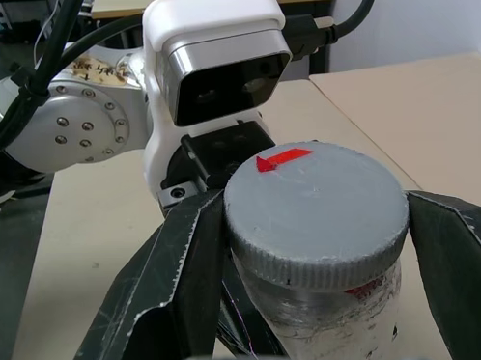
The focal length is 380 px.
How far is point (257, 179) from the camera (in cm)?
10.5
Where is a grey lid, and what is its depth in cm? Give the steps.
Position in the image: (317, 223)
Endpoints: (227, 216), (408, 216)
Apparent size = 408 - 227 = 181 px
Physical size: about 4.4 cm
Distance = focal length * physical size / apparent size = 380 * 4.4 / 181 = 9.2 cm
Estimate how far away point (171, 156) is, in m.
0.18
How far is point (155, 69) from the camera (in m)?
0.14
